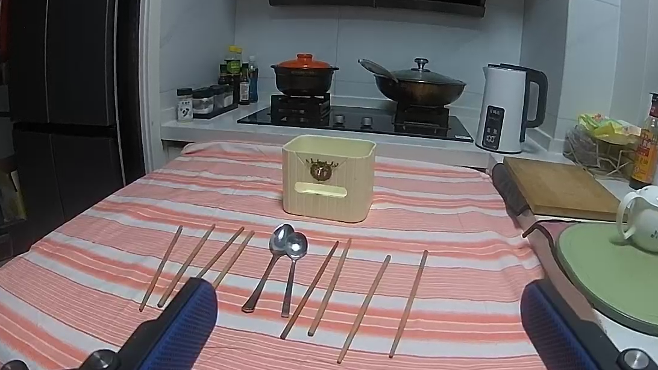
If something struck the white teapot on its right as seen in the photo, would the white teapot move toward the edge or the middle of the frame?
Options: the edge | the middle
the middle

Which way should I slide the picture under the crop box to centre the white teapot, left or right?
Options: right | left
left

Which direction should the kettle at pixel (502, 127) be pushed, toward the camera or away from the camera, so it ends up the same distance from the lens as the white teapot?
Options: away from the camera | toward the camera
toward the camera

